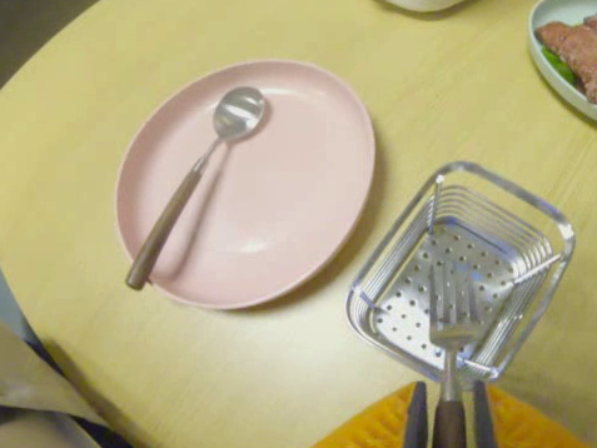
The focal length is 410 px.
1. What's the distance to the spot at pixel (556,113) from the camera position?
approx. 276 mm
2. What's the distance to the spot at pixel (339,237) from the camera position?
approx. 265 mm
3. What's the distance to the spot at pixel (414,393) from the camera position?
approx. 129 mm
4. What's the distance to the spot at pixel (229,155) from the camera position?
approx. 327 mm
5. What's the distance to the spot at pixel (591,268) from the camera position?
approx. 230 mm
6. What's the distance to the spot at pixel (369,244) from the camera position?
approx. 281 mm
